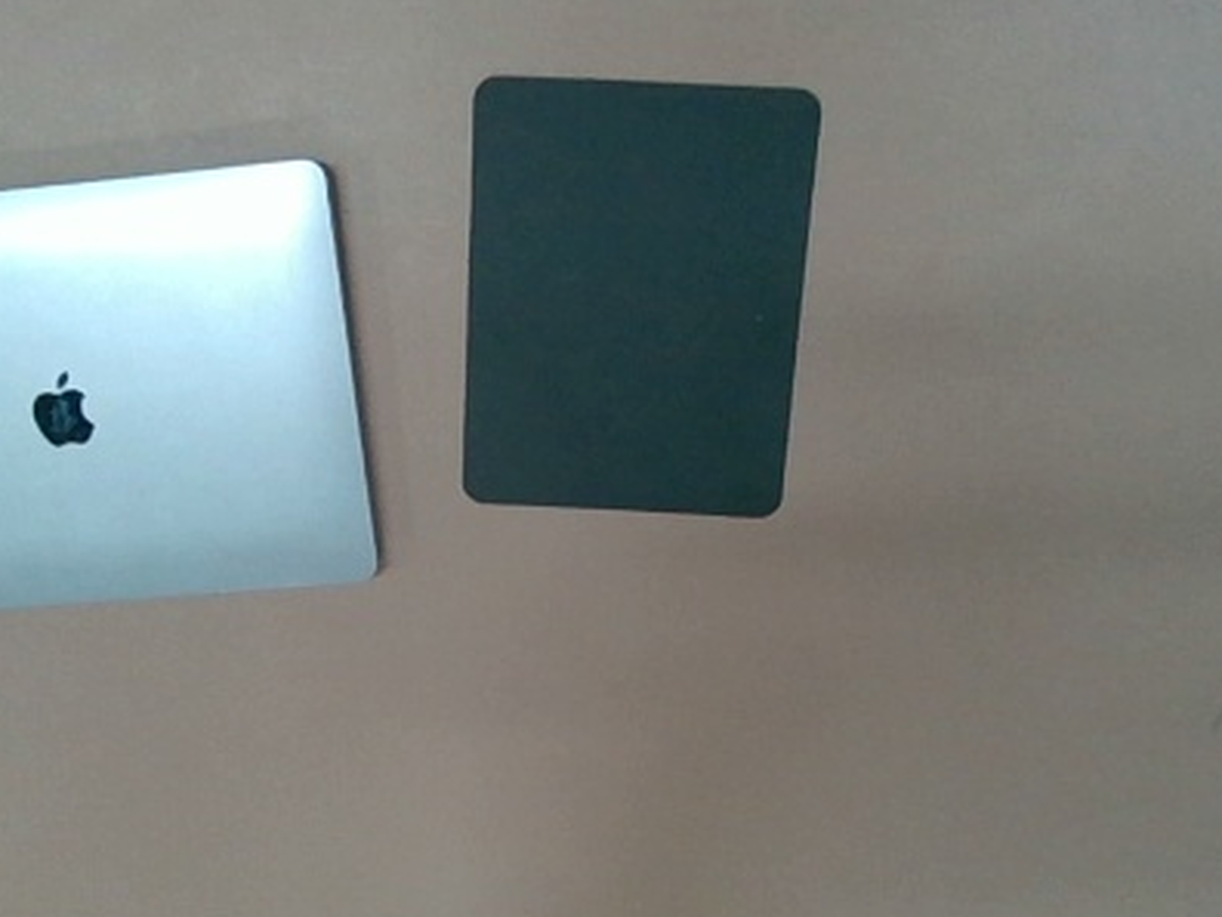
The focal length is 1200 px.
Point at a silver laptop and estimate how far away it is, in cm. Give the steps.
Location: (47, 393)
Endpoints: (29, 188), (72, 600)
Apparent size = √((72 - 29)² + (600 - 188)²) = 414 px
Physical size ≈ 21.1 cm
Depth = focal length × physical size / apparent size = 1200 × 21.1 / 414 = 61.2 cm
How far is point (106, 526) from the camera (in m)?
0.626
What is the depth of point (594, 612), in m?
0.641
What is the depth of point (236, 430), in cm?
60.8
